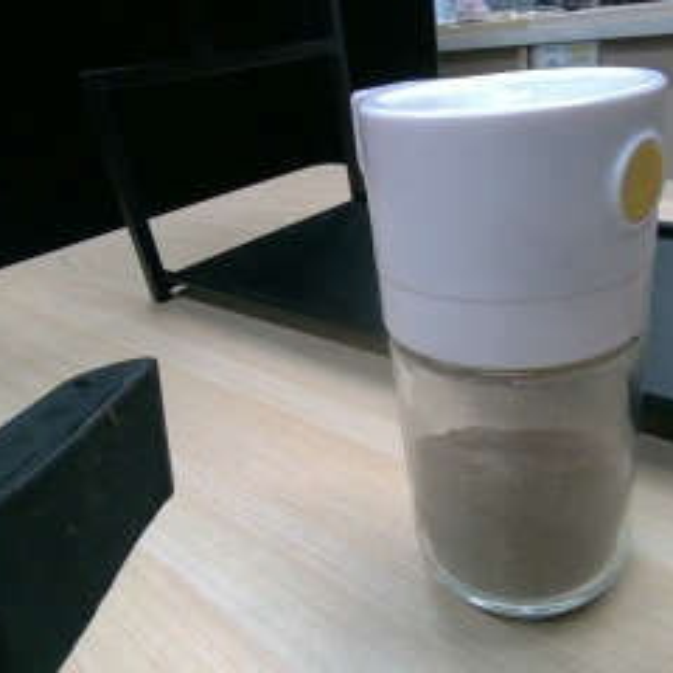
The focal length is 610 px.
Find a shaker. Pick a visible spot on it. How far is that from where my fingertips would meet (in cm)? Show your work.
Where the fingertips would meet: pixel (451, 371), depth ~ 11.2 cm
Shaker: pixel (514, 158), depth ~ 10.6 cm
Forward = object depth - fingertip depth = 10.6 - 11.2 = -0.6 cm
Right of the fingertips ~ 1.1 cm
Down from the fingertips ~ -3.7 cm
Total distance = sqrt(forward**2 + right**2 + down**2) = sqrt((-0.6)**2 + 1.1**2 + (-3.7)**2) = 3.9 cm
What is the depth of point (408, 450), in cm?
16.5
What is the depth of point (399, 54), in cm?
154.9
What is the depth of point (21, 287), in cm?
47.4
